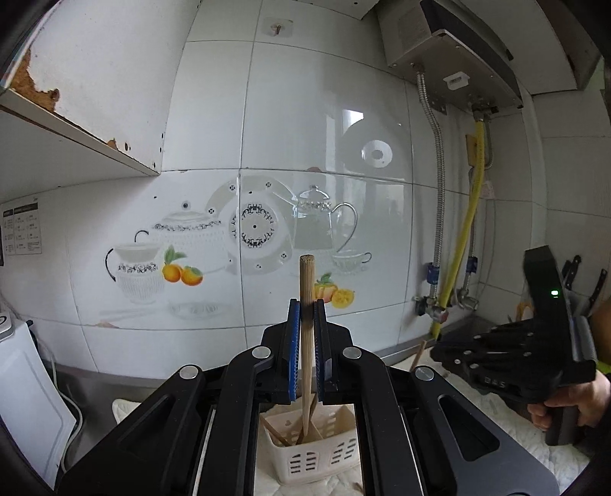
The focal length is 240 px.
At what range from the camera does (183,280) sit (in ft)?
1.048

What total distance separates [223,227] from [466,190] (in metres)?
0.575

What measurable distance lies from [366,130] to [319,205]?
0.171 meters

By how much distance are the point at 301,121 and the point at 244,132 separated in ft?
0.305

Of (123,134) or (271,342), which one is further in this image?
(123,134)

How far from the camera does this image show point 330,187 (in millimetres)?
376

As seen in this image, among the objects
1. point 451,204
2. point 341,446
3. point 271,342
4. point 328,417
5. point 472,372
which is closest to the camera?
point 271,342

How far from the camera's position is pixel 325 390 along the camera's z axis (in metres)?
0.064

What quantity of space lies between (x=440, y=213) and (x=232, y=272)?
15.64 inches

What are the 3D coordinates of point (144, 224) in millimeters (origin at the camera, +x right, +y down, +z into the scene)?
(-243, -34, 288)

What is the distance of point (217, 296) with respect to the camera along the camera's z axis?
34.1 centimetres

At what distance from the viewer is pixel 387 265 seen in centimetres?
43.7

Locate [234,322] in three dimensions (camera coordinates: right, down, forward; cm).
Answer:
(-12.0, 12.4, 35.6)

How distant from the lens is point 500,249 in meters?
0.497

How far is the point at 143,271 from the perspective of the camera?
295 mm

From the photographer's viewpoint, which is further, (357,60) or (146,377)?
(357,60)

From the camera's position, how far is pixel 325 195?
0.375 meters
